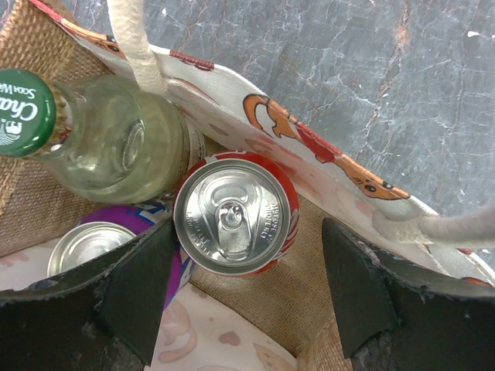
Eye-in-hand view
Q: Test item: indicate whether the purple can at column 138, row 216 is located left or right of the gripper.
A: left
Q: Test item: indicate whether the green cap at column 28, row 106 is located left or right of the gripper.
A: left
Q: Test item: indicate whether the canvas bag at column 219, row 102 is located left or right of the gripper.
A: left
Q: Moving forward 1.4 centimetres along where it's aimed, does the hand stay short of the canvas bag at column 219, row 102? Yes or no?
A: yes
